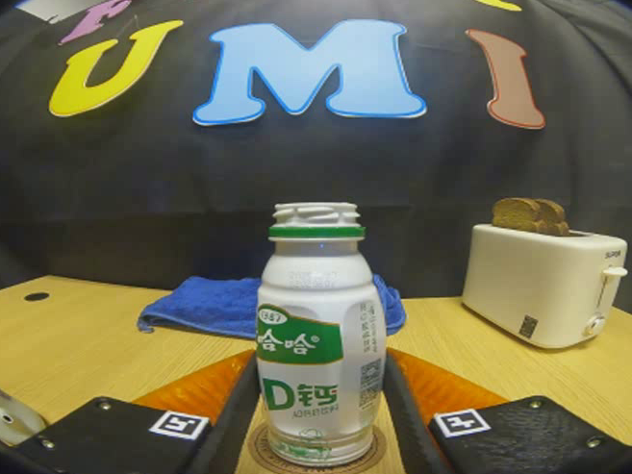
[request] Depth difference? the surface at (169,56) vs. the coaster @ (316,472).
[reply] Roughly 300 mm.
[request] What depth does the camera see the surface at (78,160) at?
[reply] Roughly 468 mm.
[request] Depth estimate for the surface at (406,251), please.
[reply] Roughly 472 mm.
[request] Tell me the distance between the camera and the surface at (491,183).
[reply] Roughly 449 mm.
